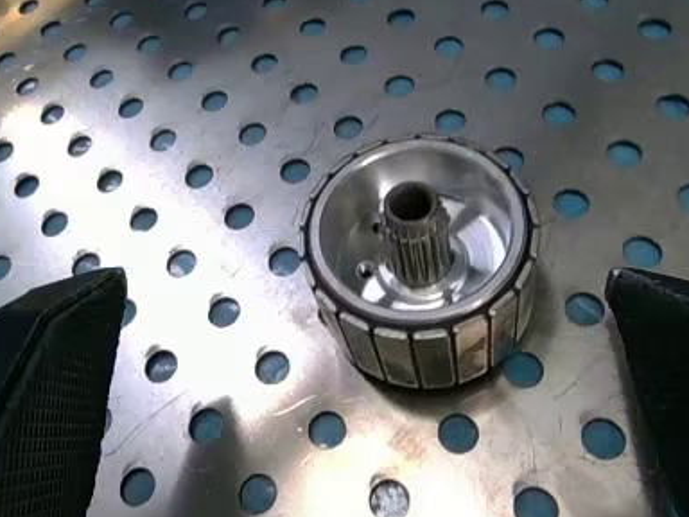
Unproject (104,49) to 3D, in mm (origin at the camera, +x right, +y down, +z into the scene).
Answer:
(-62, -54, 174)

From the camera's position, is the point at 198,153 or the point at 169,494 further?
the point at 198,153

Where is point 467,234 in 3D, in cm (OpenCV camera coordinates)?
(1.7, -0.3, 10.3)

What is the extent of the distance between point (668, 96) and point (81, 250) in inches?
4.72

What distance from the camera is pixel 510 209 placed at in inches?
3.94

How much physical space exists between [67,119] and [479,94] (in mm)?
96

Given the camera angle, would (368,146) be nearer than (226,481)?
No

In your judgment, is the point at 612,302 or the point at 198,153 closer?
the point at 612,302

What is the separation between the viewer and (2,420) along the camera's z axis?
6.3 centimetres

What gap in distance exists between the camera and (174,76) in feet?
0.544

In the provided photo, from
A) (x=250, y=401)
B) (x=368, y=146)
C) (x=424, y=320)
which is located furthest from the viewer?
(x=368, y=146)

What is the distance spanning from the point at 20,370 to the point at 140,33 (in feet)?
0.423

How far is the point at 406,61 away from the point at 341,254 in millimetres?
65

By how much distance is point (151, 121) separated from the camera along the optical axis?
0.517 ft

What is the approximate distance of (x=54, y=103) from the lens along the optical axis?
0.167 meters

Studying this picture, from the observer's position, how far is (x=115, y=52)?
17.2 cm

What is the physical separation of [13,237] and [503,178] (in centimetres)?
10.5

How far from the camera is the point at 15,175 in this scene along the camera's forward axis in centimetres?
15.7

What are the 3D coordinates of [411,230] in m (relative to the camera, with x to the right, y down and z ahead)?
(0.009, -0.004, 0.094)

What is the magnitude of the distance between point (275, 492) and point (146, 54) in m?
0.112

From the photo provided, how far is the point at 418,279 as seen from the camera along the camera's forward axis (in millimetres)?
100

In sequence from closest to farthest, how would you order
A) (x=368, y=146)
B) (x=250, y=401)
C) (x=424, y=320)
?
(x=424, y=320) → (x=250, y=401) → (x=368, y=146)

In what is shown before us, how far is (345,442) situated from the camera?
0.374ft
